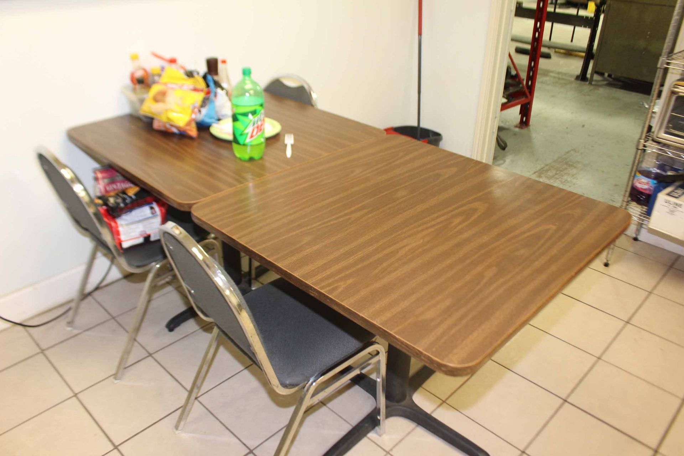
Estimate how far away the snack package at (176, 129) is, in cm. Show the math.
Opposite edges: (152, 121), (197, 130)
Real size ≈ 16.2 cm
Size in pixels = √((197 - 152)² + (130 - 121)²) = 46 px
Focal length ≈ 550 px
Depth = focal length · real size / size in pixels = 550 · 16.2 / 46 = 193.7 cm
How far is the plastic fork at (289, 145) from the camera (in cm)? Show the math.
Opposite edges: (289, 133), (289, 158)
Real size ≈ 8.6 cm
Size in pixels = 158 - 133 = 25 px
Depth = focal length · real size / size in pixels = 550 · 8.6 / 25 = 189.2 cm
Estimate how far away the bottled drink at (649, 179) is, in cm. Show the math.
Opposite edges: (662, 155), (632, 201)
Real size ≈ 24.1 cm
Size in pixels = √((662 - 632)² + (201 - 155)²) = 55 px
Depth = focal length · real size / size in pixels = 550 · 24.1 / 55 = 241.0 cm
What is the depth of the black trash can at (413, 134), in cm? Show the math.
Opposite edges: (384, 128), (440, 142)
Real size ≈ 35.9 cm
Size in pixels = √((440 - 384)² + (142 - 128)²) = 58 px
Depth = focal length · real size / size in pixels = 550 · 35.9 / 58 = 340.4 cm
